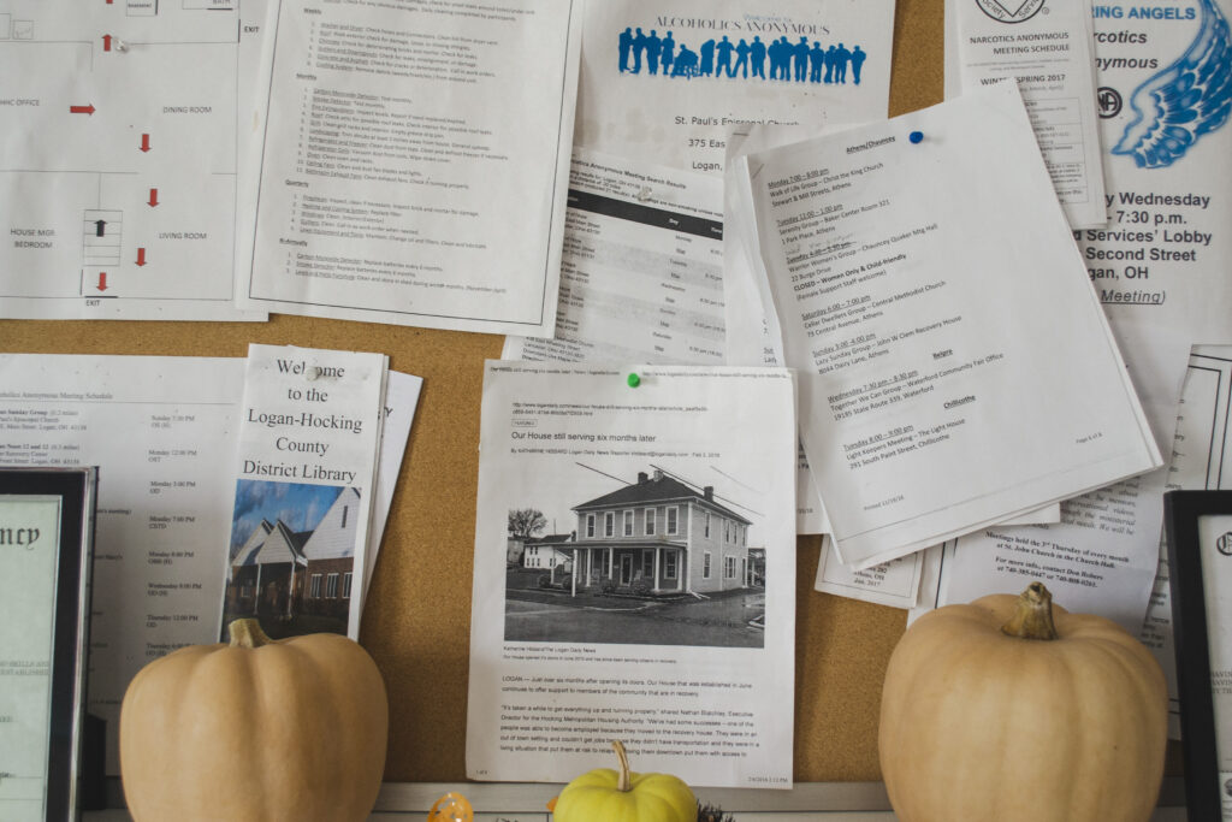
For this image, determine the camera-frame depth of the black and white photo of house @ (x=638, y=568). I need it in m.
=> 0.725 m
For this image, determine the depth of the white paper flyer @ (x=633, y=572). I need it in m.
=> 0.724 m
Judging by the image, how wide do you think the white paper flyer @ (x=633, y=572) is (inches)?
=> 8.5 in
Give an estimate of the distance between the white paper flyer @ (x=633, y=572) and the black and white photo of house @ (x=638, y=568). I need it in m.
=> 0.004 m
